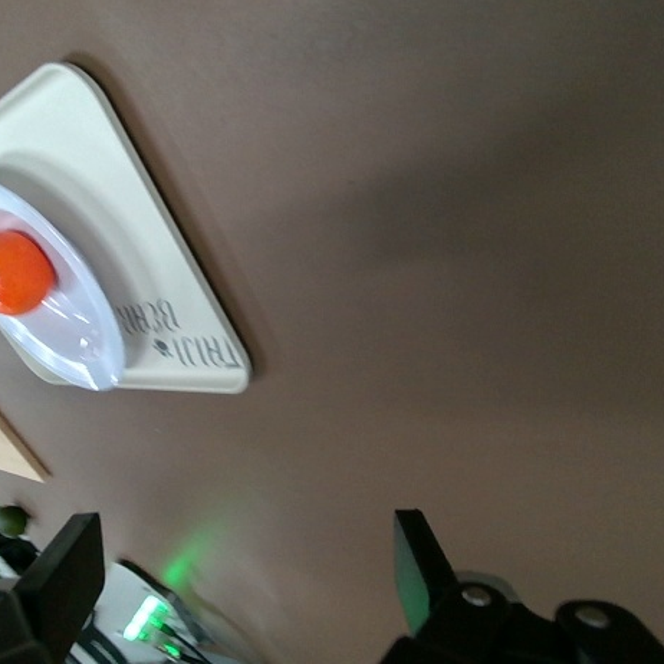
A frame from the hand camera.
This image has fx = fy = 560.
If we only count the gripper's forward direction, how far is the small round bright orange fruit from the fingertips?
1: 32.4 cm
2: 196.0 cm
3: 59.1 cm
4: 107.6 cm

1

quick check: the small round bright orange fruit left or right of the tool tip
1: left
2: right

1

Is the plate located at <71, 334> less than 110 cm from where the fingers end?
1: No
2: Yes

2

Robot, how far up or down in your own frame do you need to shift to line up with the small round bright orange fruit?
1: up 6.3 cm
2: down 6.3 cm

1

